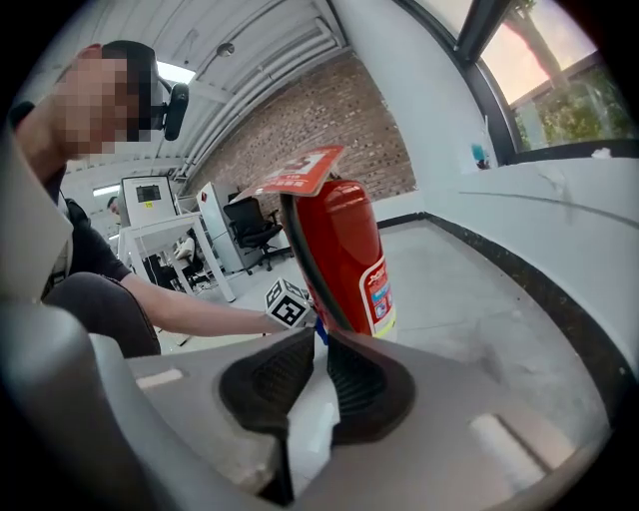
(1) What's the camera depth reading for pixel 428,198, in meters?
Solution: 1.21
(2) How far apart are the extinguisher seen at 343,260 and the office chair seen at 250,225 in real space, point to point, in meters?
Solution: 2.07
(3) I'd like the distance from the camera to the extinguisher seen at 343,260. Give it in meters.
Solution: 0.16
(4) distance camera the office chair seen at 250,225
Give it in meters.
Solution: 1.93
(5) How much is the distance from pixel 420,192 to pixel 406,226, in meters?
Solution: 0.43
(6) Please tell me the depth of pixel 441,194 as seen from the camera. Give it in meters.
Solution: 0.88
